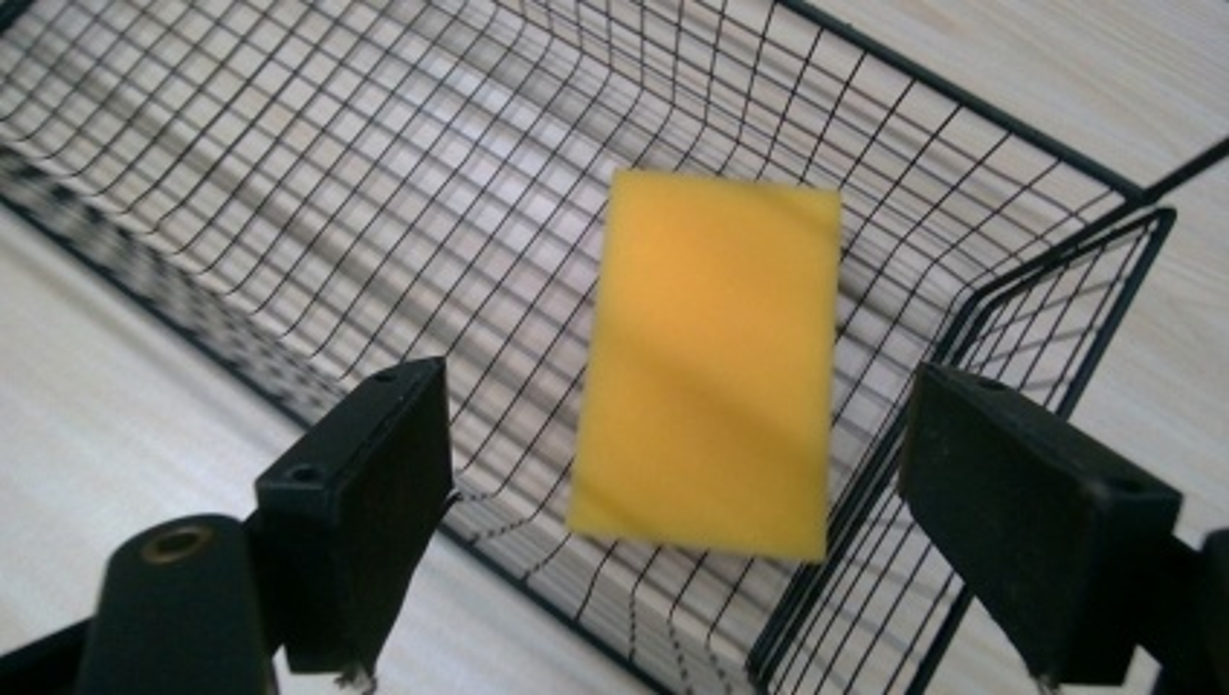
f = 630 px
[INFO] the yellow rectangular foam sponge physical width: 7 cm
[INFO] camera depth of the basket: 23 cm
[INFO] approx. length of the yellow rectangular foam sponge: 10 cm
